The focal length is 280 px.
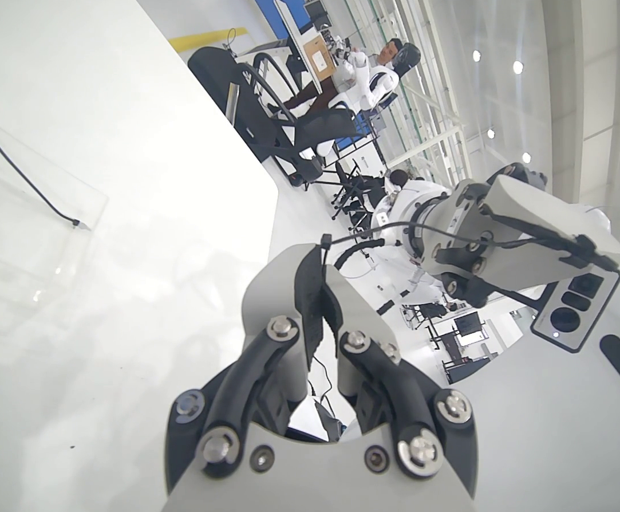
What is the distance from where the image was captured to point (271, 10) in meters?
4.48

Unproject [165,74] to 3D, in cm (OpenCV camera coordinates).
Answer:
(-25.1, -31.5, 47.7)

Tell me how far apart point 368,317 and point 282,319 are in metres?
0.03

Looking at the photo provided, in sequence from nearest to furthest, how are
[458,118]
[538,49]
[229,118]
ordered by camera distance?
[229,118] < [538,49] < [458,118]

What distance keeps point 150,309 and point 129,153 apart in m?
0.20

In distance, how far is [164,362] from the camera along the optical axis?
25.5 cm

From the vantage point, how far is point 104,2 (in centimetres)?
39.8

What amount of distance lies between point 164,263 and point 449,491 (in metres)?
0.32

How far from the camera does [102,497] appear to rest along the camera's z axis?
6.63 inches

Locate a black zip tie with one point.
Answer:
(372,233)

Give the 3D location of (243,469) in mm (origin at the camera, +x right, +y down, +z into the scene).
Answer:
(-14, 45, 55)

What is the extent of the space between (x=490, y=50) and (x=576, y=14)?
1704 millimetres

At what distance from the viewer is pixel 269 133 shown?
130.4cm

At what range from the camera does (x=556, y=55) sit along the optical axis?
3.50 metres

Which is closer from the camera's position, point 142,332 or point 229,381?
point 229,381

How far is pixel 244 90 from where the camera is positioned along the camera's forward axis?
115.5 cm

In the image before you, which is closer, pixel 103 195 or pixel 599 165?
pixel 103 195

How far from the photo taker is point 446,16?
4.38 m
